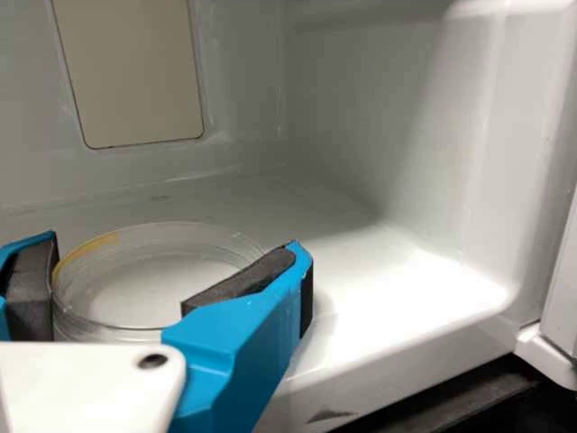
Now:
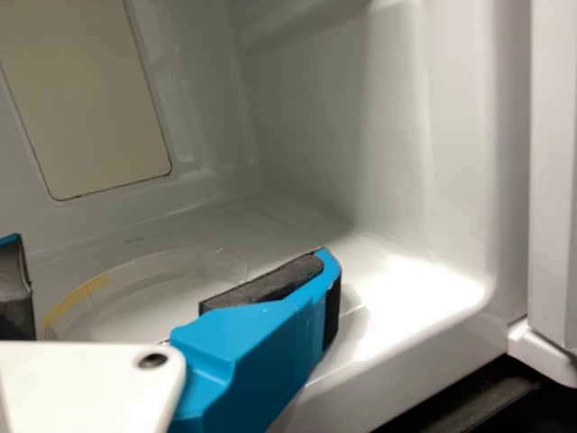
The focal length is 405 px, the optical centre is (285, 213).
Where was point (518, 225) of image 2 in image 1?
[551, 242]
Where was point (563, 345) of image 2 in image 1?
[571, 352]
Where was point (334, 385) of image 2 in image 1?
[369, 361]
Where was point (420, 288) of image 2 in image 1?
[446, 284]
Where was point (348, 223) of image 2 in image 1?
[374, 212]
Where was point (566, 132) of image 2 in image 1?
out of view
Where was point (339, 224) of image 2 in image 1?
[365, 211]
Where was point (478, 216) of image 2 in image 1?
[516, 227]
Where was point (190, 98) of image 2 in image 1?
[231, 64]
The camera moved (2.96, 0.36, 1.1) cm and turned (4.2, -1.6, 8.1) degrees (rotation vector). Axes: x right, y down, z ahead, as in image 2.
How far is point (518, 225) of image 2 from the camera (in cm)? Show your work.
Match in image 1: (551, 242)
Lens distortion: small
Without the rotation = (551, 242) rotated by (-4.2, 1.6, -8.1) degrees = (572, 233)
Parallax in x = 572 - 518 = 54 px
Pixels from centre = 572 - 285 = 287 px
Depth = (focal length × move right - pixels from centre × move ahead) / parallax = (405 × 2.96 - 287 × 1.1) / 54 = (1198.8 - 315.7) / 54 = 883.1 / 54 = 16.4 cm
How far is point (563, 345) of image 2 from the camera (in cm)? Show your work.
Match in image 1: (571, 352)
Lens distortion: small
Without the rotation = (571, 352) rotated by (-4.2, 1.6, -8.1) degrees = (616, 344)
Parallax in x = 616 - 563 = 53 px
Pixels from centre = 616 - 285 = 331 px
Depth = (focal length × move right - pixels from centre × move ahead) / parallax = (405 × 2.96 - 331 × 1.1) / 53 = (1198.8 - 364.1) / 53 = 834.7 / 53 = 15.7 cm
